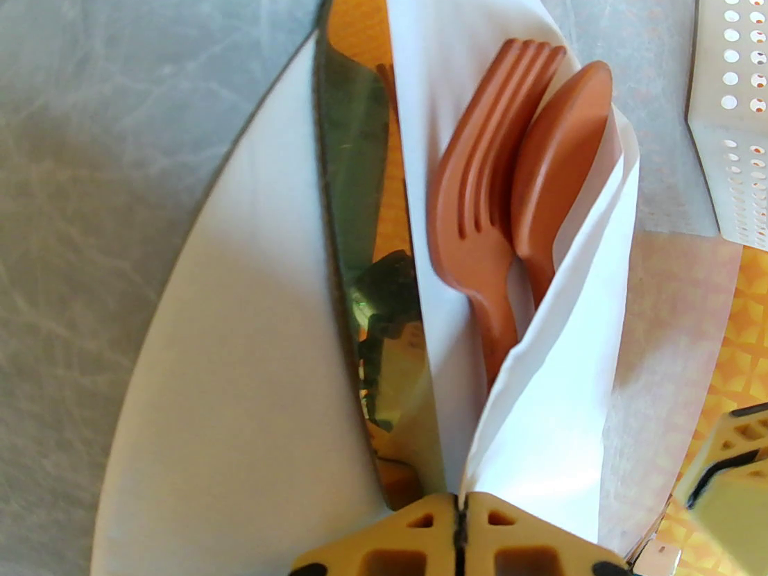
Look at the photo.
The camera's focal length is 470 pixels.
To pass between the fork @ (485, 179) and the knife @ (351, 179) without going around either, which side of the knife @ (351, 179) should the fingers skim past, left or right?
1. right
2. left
1
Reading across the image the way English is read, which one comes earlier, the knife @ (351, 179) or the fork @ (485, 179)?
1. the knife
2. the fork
1
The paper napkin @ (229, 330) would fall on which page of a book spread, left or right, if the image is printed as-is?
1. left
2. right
1
